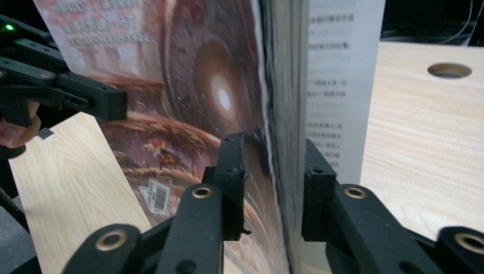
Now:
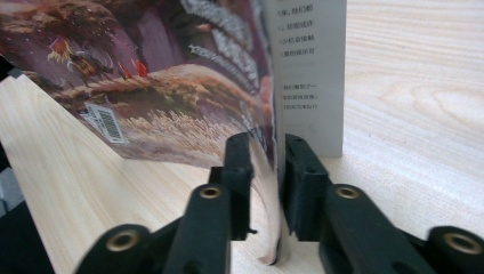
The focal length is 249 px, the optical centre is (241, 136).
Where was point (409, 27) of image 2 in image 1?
[395, 147]
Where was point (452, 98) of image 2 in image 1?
[433, 217]
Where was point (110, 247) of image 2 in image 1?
on the gripper
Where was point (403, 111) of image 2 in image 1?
hidden
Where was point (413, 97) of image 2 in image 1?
[402, 211]
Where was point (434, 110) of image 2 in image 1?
[420, 226]
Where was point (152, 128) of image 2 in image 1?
hidden
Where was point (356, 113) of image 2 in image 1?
hidden
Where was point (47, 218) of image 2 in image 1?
out of view
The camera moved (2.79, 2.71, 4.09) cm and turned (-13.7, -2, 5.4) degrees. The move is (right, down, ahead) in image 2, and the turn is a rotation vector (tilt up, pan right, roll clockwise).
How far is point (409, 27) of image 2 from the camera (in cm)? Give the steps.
Same point in image 1: (395, 147)
Lens distortion: small
Without the rotation = (395, 147) rotated by (13.7, 2, -5.4) degrees = (409, 71)
Disparity in y = 71 - 27 = 44 px
Pixels from centre = 71 - 136 = -65 px
Depth = (focal length · move down - pixels from centre · move ahead) / disparity = (249 · 2.71 - (-65) · 4.09) / 44 = (674.79 - (-265.85)) / 44 = 940.64 / 44 = 21.4 cm
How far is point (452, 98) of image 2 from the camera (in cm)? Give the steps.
Same point in image 1: (433, 217)
Lens distortion: small
Without the rotation = (433, 217) rotated by (13.7, 2, -5.4) degrees = (443, 138)
Disparity in y = 138 - 98 = 40 px
Pixels from centre = 138 - 136 = 2 px
Depth = (focal length · move down - pixels from centre · move ahead) / disparity = (249 · 2.71 - 2 · 4.09) / 40 = (674.79 - 8.18) / 40 = 666.61 / 40 = 16.7 cm
